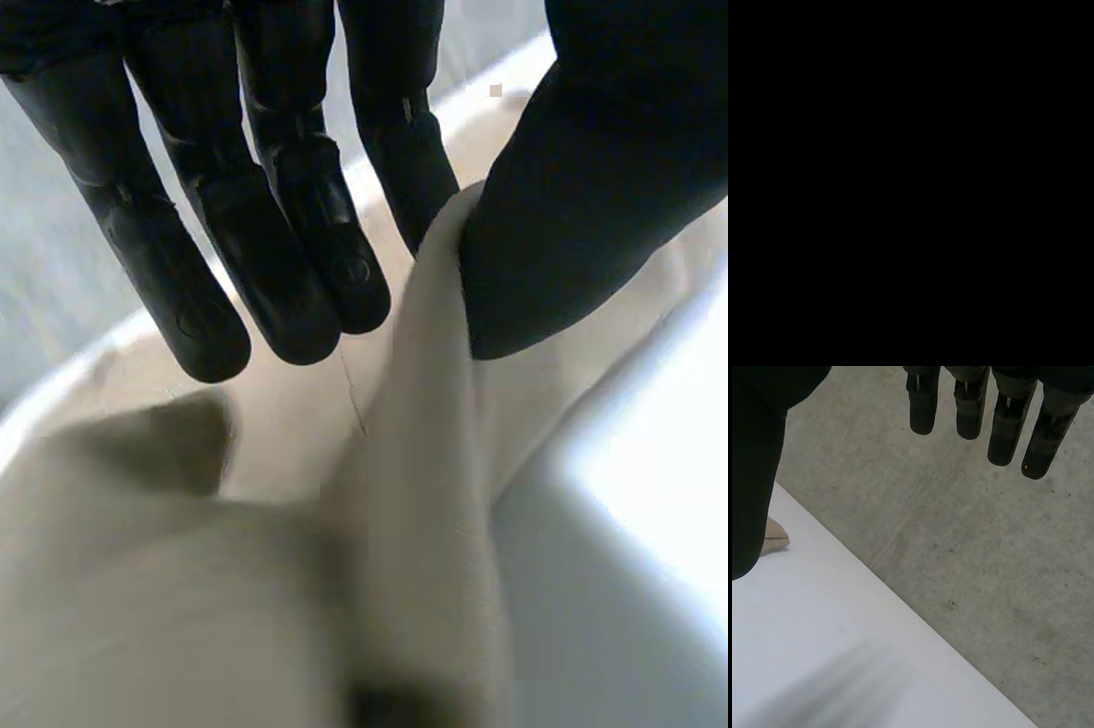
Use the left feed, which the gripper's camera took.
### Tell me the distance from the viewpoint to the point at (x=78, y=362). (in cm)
Around 56.4 cm

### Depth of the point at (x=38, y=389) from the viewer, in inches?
Around 22.0 in

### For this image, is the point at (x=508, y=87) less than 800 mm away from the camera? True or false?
True

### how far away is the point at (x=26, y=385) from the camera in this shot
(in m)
Around 0.570 m

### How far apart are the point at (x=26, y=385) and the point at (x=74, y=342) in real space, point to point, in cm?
Around 6.3 cm

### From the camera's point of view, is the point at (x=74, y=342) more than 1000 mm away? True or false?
False

